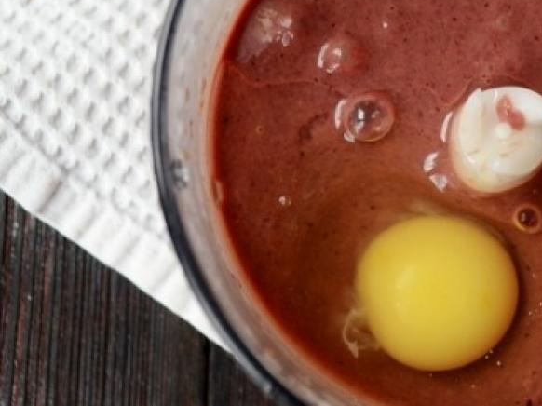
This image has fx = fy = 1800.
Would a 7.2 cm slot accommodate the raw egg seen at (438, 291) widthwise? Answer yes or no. yes
